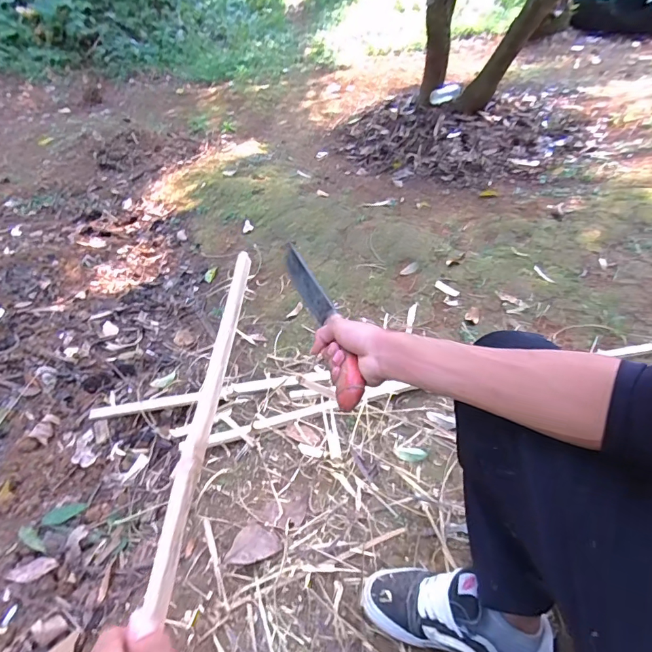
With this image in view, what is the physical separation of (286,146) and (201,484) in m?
2.059

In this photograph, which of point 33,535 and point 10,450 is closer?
point 33,535

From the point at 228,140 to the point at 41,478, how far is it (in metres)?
2.153

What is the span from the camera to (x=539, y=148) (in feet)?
6.622

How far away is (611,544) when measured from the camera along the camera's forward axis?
39.4cm

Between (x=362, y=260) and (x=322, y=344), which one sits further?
(x=362, y=260)

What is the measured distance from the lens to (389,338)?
48.7 centimetres

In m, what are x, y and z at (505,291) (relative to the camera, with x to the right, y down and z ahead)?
(0.521, -0.100, 1.245)

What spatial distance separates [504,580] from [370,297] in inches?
33.32

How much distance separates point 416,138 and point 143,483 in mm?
1944

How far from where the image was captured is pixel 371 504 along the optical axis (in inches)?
32.40

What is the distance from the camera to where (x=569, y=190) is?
5.720 ft

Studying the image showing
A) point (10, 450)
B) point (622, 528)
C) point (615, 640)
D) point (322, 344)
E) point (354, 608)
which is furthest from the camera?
point (10, 450)

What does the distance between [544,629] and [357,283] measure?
3.042 ft

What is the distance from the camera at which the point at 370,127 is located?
2.384 m

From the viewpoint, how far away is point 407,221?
1572 millimetres

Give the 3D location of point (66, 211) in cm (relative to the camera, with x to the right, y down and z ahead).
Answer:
(-125.4, -55.5, 206.6)

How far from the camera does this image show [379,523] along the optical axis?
79.6 centimetres

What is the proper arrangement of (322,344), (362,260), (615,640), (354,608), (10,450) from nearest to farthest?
(615,640) < (322,344) < (354,608) < (10,450) < (362,260)

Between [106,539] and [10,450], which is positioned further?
[10,450]

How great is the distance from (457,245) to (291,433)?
884 mm

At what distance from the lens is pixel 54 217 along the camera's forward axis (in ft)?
6.751

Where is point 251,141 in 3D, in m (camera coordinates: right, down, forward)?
(-0.436, -1.082, 2.511)
